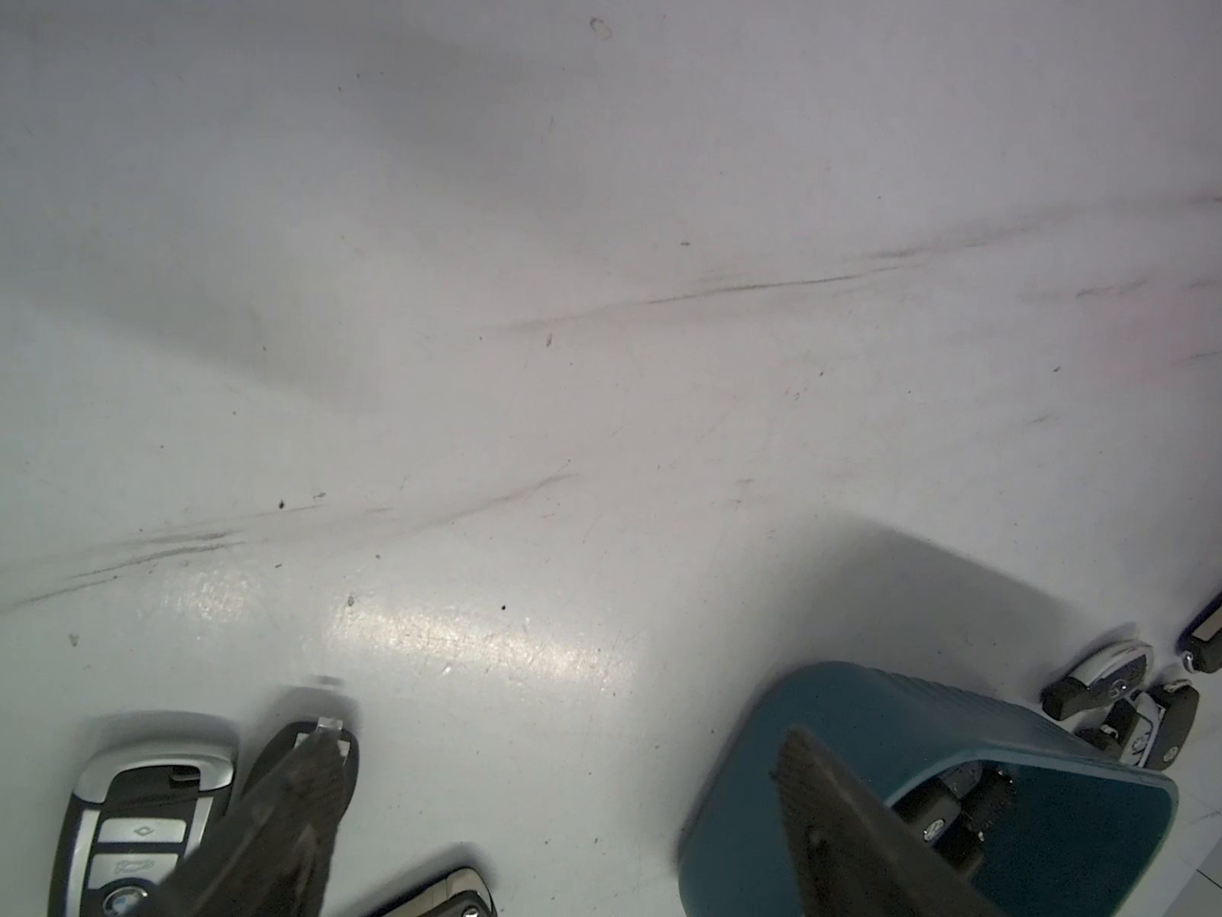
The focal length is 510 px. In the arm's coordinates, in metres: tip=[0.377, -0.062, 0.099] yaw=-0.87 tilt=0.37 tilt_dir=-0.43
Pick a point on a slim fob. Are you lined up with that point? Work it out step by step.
Slim fob: at (150, 794)
Where the gripper would land: (458, 542)
Offset right in the image ≈ -0.096 m
Offset up in the image ≈ -0.056 m
Image right, in the arm's axes = (cos(yaw), sin(yaw)) = (cos(-0.87), sin(-0.87)) = (0.645, -0.764)
Image up, in the arm's axes = (-sin(yaw), cos(yaw)) = (0.764, 0.645)
Move = offset right × image right + offset up × image up = -0.096 × (0.645, -0.764) + (-0.056) × (0.764, 0.645) = (-0.105, 0.037) m
Goal = tip + move = (0.377, -0.062) + (-0.105, 0.037) = (0.272, -0.025) m
Distance to move = √((-0.105)² + 0.037²) = 0.111 m
Lined up (within 0.02 m)? 0.111 ≥ 0.02, so no
